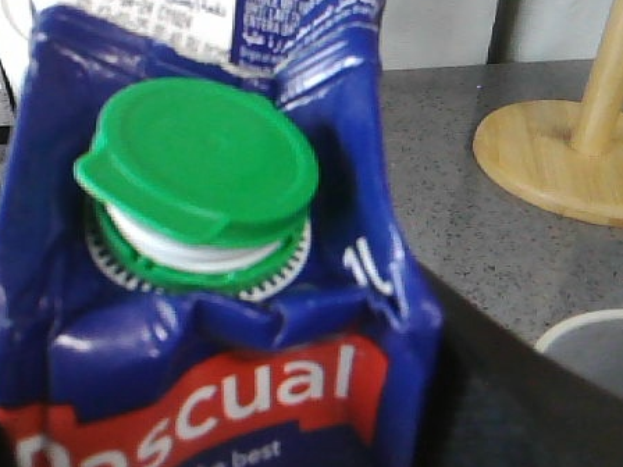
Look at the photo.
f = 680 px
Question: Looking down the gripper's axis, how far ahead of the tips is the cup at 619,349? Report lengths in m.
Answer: 0.071 m

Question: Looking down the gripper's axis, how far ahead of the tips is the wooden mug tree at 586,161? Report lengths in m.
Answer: 0.286 m

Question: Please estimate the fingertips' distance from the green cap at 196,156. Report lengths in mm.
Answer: 47 mm

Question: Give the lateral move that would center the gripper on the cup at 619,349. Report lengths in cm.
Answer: 11.6 cm to the right

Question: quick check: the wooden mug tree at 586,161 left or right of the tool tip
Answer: right

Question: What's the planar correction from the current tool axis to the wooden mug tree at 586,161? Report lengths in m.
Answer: 0.218 m to the right, then 0.090 m down

